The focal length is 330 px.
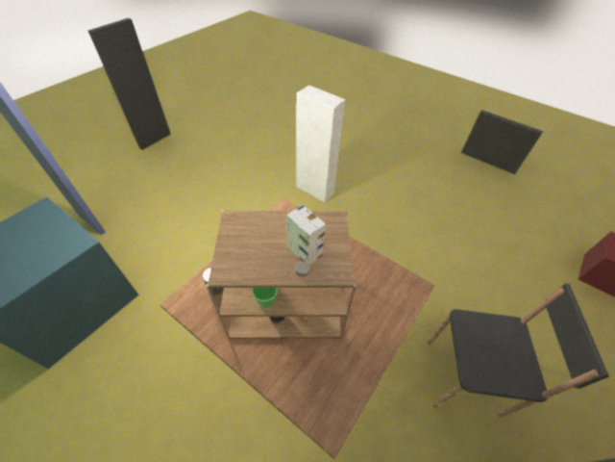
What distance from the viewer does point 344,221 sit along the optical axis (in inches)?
46.07

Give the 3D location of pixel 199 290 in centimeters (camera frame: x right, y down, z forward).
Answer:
(-47.4, 25.9, 145.3)

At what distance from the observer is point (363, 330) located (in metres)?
1.35

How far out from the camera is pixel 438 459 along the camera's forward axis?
181.8cm

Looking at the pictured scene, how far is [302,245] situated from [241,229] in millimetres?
256

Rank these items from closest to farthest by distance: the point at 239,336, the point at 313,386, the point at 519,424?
the point at 313,386
the point at 239,336
the point at 519,424

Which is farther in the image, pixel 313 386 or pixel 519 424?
pixel 519 424

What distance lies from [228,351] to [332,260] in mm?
582

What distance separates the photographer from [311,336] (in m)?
1.32

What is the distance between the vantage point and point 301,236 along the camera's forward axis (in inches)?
38.14

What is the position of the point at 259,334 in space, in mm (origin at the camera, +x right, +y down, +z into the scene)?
(-189, 411, 1318)

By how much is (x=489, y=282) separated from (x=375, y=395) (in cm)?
127.1

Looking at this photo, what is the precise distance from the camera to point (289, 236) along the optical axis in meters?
1.03

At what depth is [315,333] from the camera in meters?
1.33

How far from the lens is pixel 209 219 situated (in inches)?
113.04

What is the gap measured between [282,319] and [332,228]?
44.3 cm

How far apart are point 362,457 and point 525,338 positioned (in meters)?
1.10

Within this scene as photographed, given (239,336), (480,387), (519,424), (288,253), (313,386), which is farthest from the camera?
(519,424)

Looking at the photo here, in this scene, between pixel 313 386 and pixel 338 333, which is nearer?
pixel 313 386

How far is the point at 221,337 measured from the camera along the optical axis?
1322 mm

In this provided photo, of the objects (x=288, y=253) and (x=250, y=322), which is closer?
(x=288, y=253)

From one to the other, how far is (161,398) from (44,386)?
0.72m

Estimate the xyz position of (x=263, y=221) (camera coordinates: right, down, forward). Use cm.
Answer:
(-15.3, -3.2, 116.0)
